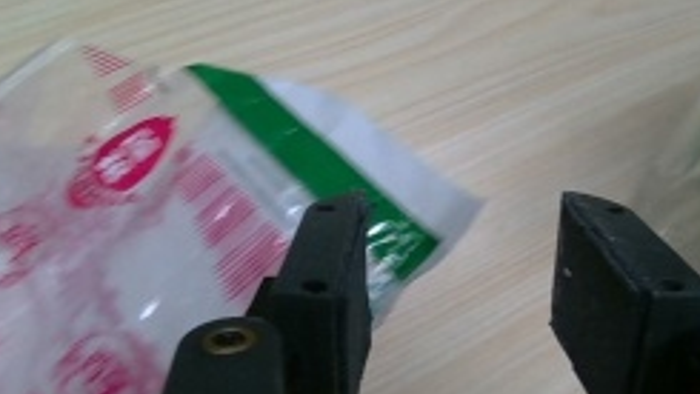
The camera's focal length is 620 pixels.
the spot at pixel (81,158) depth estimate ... 15.7 centimeters
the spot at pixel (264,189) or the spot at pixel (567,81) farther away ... the spot at pixel (567,81)
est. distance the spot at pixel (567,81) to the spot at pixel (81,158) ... 20.0 centimeters
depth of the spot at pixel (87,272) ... 14.1 centimeters
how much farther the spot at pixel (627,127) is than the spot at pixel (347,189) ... 12.3 centimeters
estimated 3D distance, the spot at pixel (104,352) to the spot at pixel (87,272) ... 1.9 centimeters
